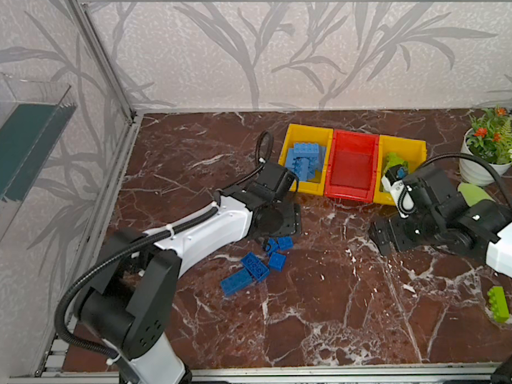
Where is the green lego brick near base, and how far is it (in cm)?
(497, 301), 84.2 cm
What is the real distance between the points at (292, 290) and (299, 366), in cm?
15.0
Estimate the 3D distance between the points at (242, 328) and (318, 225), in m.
0.286
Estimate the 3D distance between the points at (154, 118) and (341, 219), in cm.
64.0
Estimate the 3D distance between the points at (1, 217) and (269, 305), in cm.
51.2
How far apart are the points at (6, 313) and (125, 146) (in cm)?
51.3
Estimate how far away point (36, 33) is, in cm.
87.0
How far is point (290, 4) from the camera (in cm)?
100.8
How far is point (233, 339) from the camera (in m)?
0.825
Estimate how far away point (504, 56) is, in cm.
113.2
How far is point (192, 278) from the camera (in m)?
0.912
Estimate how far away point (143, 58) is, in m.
1.125
